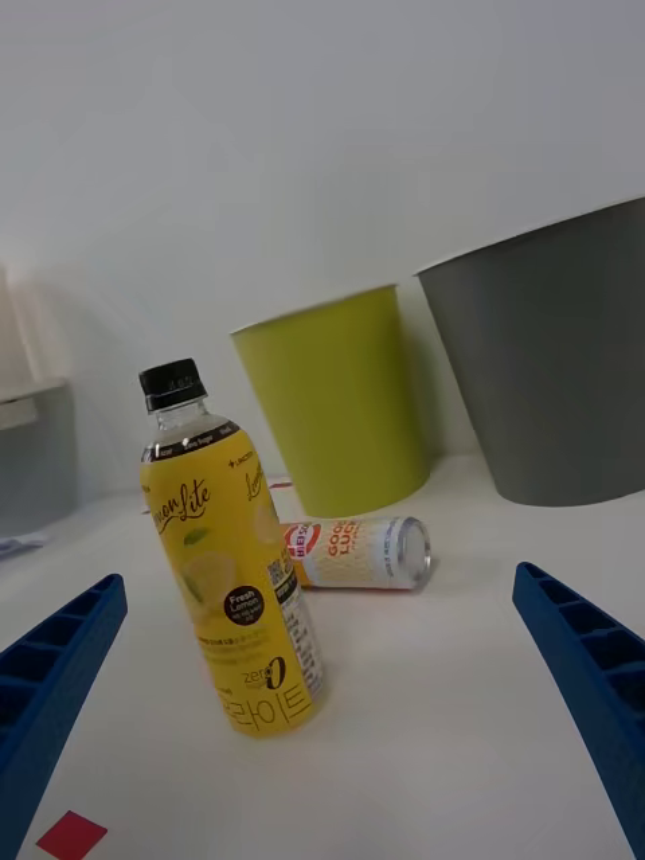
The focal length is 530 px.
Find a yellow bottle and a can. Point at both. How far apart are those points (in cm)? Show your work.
Yellow bottle: at (207, 493), depth ≈ 26.1 cm
Can: at (402, 554), depth ≈ 37.6 cm
Difference across the image ≈ 12.8 cm
Depth difference = 37.6 - 26.1 = 11.5 cm
Distance = √(difference across the image² + depth difference²) = √(12.8² + 11.5²) = 17.2 cm
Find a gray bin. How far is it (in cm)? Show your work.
Pixel: (547, 354)
Opposite edges: (530, 233), (612, 497)
Size in pixels = √((612 - 530)² + (497 - 233)²) = 276 px
Real size ≈ 22.6 cm
Distance from the camera = focal length × real size / size in pixels = 530 × 22.6 / 276 = 43.4 cm
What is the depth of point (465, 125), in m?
0.55
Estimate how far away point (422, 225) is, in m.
0.60
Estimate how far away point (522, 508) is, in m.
0.47
